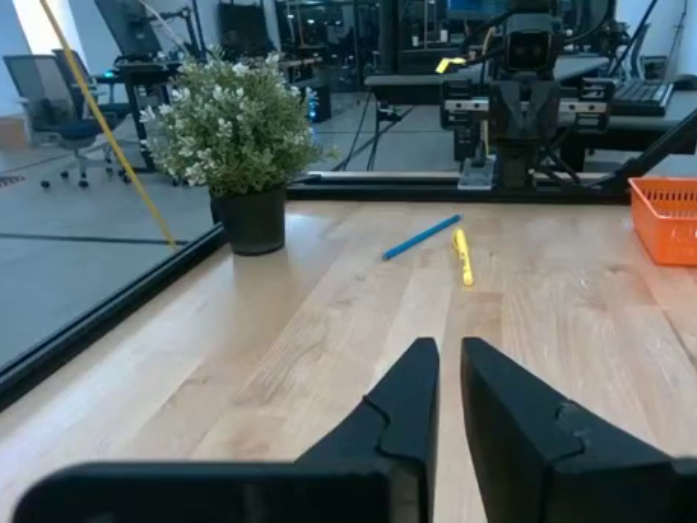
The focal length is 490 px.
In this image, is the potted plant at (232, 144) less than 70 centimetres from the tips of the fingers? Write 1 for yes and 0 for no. 1
